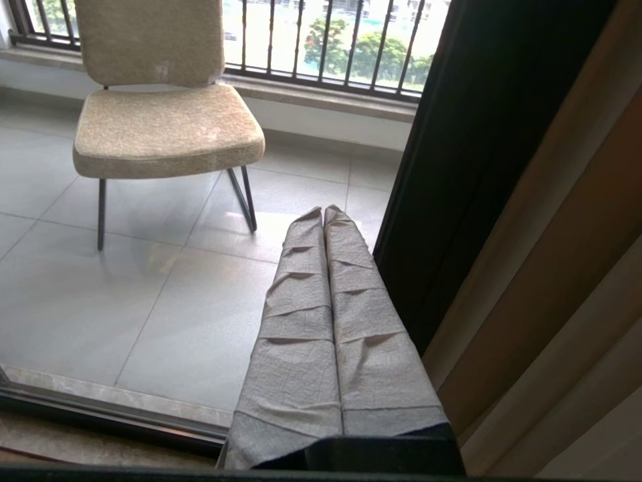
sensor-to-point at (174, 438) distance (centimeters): 109.2
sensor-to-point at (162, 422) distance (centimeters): 110.6
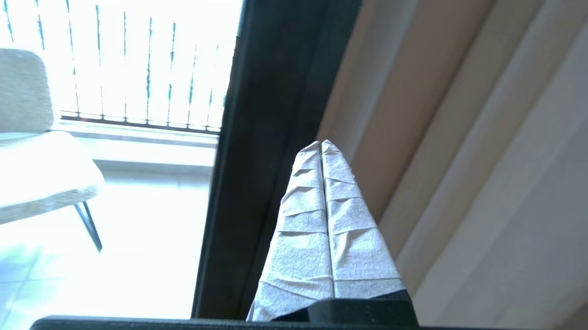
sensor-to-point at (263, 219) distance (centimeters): 48.7
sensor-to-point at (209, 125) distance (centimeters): 209.1
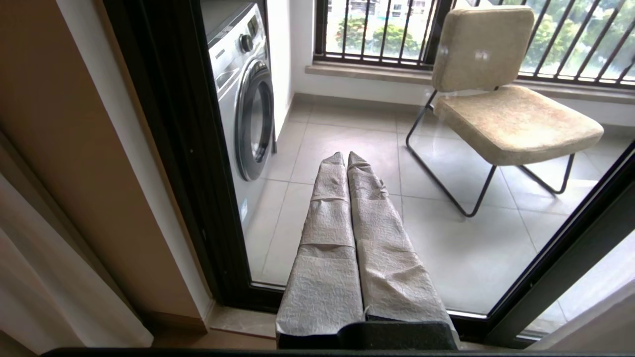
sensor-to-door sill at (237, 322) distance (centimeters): 114.3
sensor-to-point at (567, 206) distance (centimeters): 168.1
